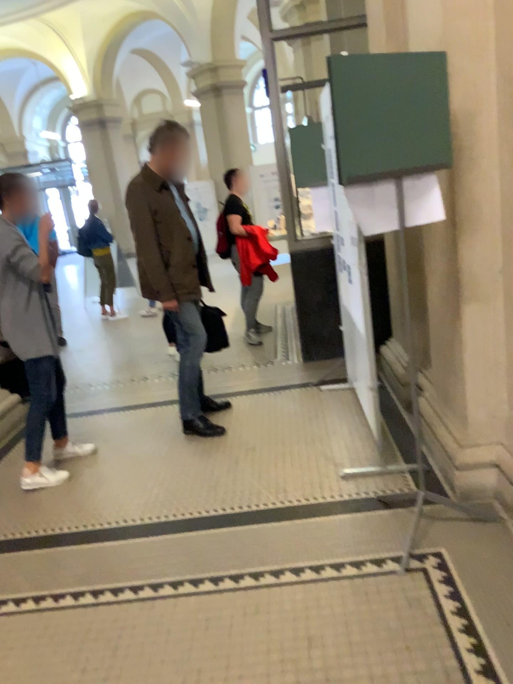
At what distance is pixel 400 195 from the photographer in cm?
207

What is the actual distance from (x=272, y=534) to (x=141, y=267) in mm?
1822

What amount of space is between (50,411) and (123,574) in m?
1.24

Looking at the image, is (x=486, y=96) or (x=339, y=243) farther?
(x=339, y=243)

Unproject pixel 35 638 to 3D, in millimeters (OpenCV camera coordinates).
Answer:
(-807, 1082, 2049)

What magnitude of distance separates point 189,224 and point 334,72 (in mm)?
1891

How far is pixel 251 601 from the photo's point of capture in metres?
2.06

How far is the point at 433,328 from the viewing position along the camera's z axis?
9.46 feet

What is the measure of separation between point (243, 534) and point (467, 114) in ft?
6.41

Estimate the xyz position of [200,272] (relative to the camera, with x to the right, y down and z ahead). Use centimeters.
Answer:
(-38, -45, 378)

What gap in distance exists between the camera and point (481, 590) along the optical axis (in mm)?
1955

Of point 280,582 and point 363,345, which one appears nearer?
point 280,582

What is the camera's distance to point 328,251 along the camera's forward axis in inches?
174

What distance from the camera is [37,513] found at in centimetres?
290

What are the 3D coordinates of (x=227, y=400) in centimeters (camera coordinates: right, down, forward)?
(-22, 45, 417)

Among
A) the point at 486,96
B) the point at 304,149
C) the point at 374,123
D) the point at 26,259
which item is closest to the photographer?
the point at 374,123

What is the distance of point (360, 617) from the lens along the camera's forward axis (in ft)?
6.31

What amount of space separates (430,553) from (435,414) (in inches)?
34.8

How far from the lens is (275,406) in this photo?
13.0 feet

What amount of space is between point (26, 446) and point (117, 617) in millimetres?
1417

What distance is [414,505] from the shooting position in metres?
2.44

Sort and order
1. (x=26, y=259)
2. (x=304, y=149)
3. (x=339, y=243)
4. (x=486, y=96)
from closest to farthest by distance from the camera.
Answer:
(x=486, y=96) < (x=339, y=243) < (x=26, y=259) < (x=304, y=149)

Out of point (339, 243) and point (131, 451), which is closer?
point (339, 243)
